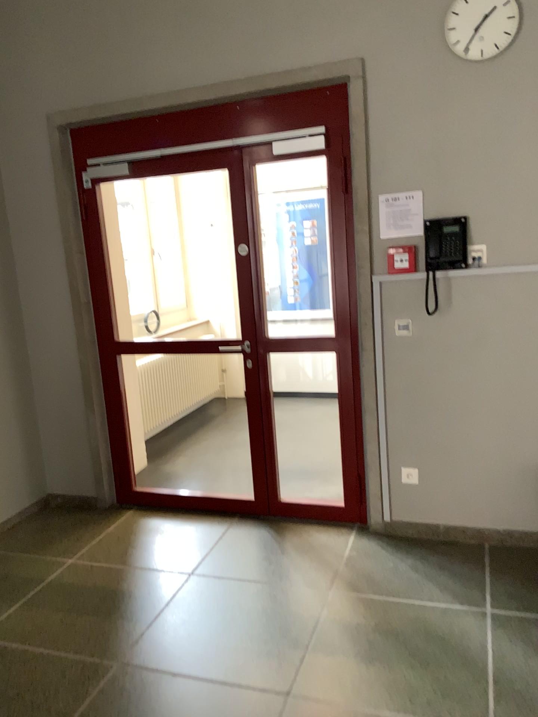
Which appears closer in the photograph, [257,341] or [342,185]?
[342,185]

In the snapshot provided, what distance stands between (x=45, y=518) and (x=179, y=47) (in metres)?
2.92

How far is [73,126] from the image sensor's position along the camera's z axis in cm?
351

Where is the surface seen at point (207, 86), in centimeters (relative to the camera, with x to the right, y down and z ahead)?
(-32, -142, 319)

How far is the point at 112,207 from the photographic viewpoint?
410 cm

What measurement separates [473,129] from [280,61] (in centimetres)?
103

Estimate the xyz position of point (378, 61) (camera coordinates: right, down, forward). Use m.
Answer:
(0.54, -1.41, 2.89)

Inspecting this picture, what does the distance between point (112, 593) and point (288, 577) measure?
86 cm

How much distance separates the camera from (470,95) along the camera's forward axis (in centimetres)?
278

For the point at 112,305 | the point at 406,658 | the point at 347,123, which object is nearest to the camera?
the point at 406,658

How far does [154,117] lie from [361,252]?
142 cm

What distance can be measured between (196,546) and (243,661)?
999mm

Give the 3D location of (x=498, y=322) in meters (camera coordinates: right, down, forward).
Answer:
(1.14, -0.14, 2.93)

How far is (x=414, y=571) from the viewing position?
2885mm

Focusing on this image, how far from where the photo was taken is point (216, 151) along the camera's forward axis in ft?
10.8

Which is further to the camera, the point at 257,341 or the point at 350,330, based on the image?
the point at 257,341

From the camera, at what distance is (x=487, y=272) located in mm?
2908

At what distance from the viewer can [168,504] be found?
3.79m

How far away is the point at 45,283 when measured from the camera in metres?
3.78

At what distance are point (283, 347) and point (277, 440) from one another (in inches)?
63.5

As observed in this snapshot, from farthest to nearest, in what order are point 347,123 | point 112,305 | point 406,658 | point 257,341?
1. point 112,305
2. point 257,341
3. point 347,123
4. point 406,658

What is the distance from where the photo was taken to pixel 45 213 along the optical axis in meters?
3.69

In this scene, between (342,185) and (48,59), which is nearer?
(342,185)
